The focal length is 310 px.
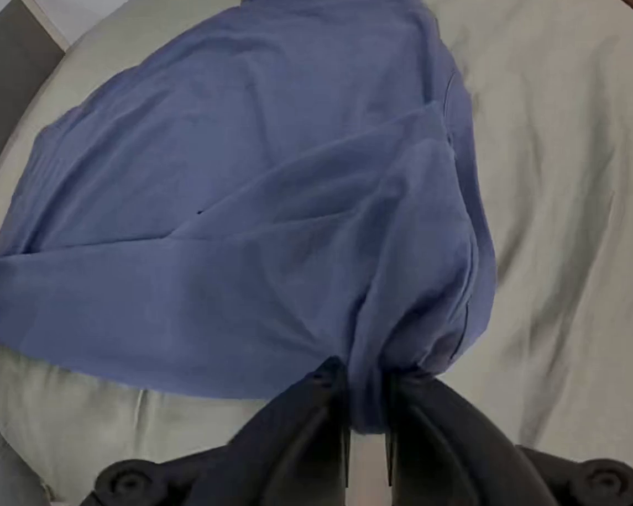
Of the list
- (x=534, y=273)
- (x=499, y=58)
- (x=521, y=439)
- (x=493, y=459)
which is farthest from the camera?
(x=499, y=58)

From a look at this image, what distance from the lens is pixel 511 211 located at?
150mm

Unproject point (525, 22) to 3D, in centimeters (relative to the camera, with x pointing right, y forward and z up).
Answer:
(18.9, 19.5, 21.9)

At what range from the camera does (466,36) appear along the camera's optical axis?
205 mm

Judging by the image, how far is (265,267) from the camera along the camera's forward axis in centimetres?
16.5

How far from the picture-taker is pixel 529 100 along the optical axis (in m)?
0.168

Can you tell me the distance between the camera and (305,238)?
0.162 meters

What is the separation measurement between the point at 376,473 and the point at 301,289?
0.101m

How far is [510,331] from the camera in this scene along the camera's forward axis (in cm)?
13.2

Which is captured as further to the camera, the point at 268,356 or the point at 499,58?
the point at 499,58

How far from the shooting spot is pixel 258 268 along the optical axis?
16.6cm

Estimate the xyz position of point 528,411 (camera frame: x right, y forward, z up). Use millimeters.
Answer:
(98, 116, -80)

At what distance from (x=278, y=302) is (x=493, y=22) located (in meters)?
0.300

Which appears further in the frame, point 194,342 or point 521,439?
point 194,342

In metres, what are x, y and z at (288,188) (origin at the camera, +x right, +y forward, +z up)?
(-0.016, 0.175, 0.036)

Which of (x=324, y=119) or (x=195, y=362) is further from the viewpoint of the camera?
(x=324, y=119)

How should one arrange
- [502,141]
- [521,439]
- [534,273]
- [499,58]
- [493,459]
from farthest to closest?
[499,58]
[502,141]
[534,273]
[521,439]
[493,459]

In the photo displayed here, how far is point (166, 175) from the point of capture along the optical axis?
0.214 m

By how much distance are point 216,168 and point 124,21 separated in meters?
0.760

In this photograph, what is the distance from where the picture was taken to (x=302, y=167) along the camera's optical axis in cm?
17.4

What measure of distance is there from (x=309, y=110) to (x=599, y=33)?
0.310 m

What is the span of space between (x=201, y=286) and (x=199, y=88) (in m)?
0.172
